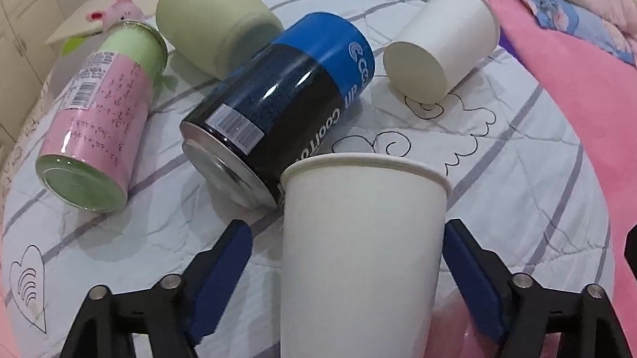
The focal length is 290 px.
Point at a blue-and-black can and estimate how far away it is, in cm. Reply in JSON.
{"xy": [270, 116], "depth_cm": 12.3}
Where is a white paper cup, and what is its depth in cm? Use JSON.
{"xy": [454, 31], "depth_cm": 17.7}
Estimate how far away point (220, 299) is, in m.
0.078
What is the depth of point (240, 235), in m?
0.101
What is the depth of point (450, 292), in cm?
12.9
